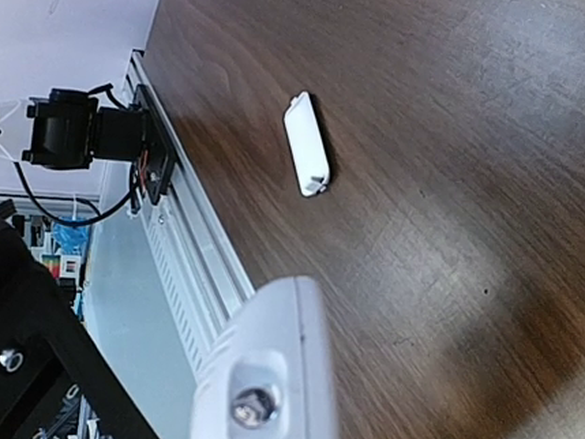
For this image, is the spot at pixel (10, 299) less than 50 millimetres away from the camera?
No
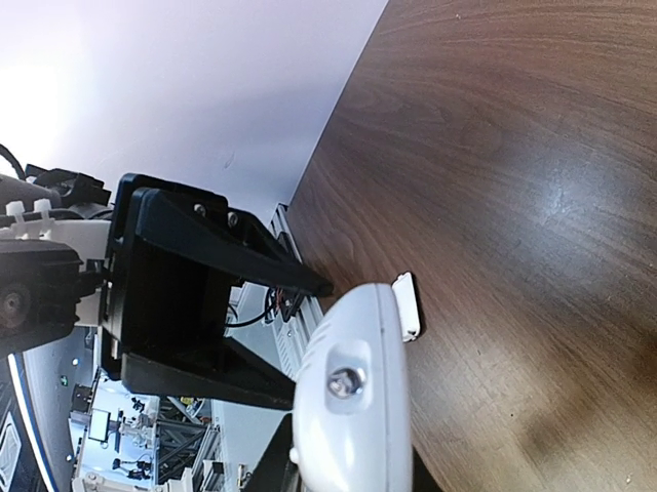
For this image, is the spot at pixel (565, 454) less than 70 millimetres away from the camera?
No
